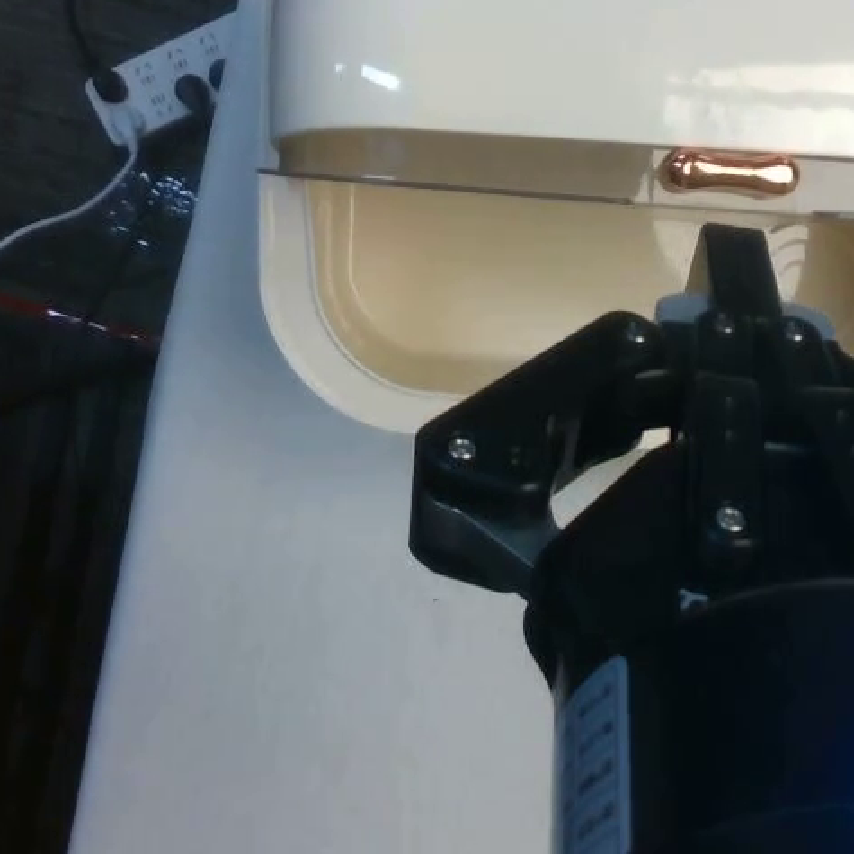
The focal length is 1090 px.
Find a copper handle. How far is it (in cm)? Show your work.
Position in the image: (765, 175)
Edges: (658, 169), (798, 177)
Span in pixels = √((798 - 658)² + (177 - 169)²) = 140 px
Actual span ≈ 4.6 cm
Depth = focal length · actual span / span in pixels = 1090 · 4.6 / 140 = 35.8 cm
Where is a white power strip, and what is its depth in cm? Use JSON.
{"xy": [150, 74], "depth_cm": 133.0}
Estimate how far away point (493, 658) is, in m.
0.67
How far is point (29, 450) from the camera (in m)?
1.31
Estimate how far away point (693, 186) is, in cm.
35.5
